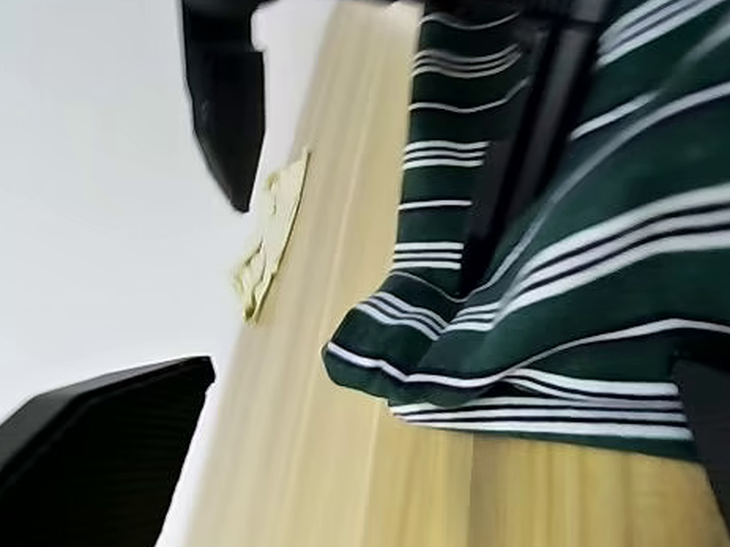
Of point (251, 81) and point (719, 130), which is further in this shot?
point (251, 81)

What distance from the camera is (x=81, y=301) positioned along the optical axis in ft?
2.09

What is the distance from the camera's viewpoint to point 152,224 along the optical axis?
698 millimetres

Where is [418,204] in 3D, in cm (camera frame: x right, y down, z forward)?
(2.4, -3.1, 21.4)

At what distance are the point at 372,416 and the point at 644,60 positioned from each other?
0.581 feet

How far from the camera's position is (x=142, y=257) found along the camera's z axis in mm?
682

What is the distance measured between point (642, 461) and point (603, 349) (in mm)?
30

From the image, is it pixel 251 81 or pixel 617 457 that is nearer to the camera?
pixel 617 457

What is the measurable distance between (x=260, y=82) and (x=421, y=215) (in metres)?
0.08

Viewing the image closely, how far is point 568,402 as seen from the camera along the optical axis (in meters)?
0.12

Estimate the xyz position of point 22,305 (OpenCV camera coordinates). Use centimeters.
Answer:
(-39.4, 3.9, 61.0)

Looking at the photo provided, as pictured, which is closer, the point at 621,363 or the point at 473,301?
the point at 621,363

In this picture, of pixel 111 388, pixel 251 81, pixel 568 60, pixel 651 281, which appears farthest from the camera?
pixel 251 81

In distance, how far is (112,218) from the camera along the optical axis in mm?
678

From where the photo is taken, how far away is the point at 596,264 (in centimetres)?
11.0

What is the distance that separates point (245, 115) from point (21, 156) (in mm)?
593

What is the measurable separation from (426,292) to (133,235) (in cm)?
60.0

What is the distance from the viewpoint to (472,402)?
142 millimetres

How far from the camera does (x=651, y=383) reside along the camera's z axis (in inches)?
3.91

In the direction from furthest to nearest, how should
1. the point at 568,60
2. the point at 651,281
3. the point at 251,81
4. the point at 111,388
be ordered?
1. the point at 251,81
2. the point at 568,60
3. the point at 651,281
4. the point at 111,388

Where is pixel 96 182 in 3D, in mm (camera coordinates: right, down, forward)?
(-342, -115, 679)

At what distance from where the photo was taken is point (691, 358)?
8.6 cm
